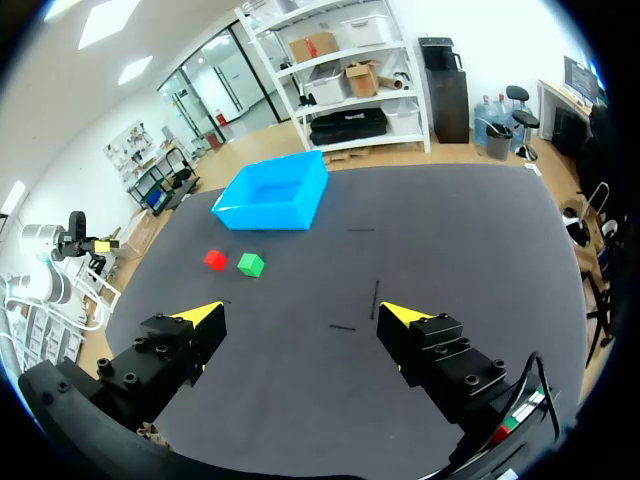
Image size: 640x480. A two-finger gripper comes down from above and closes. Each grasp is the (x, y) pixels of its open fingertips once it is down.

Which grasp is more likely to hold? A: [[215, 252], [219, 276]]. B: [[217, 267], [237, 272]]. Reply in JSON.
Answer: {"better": "A", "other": "finger_hits_object"}

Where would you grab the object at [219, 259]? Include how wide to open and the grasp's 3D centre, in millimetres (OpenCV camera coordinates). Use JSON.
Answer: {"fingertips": [[213, 273], [225, 253]], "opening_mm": 50, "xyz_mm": [-188, 63, 415]}

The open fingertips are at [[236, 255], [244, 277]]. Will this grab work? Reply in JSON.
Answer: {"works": false, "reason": "slips"}

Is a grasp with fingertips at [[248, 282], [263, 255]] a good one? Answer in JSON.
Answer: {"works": true}

